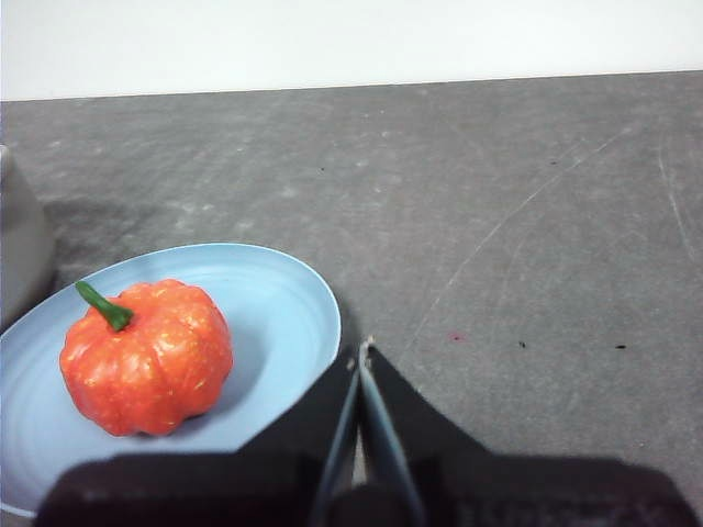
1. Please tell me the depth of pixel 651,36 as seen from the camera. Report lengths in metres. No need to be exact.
~0.66m.
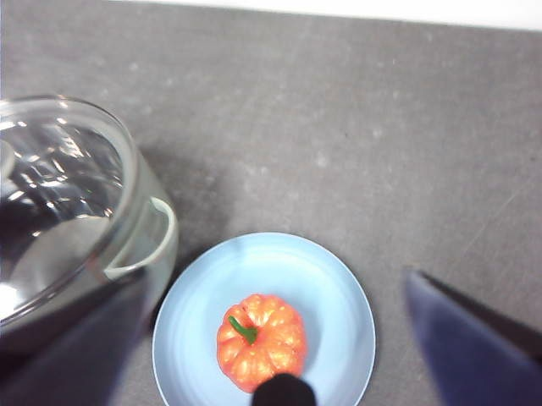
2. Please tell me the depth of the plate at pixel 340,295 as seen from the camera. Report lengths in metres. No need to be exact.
~0.38m.
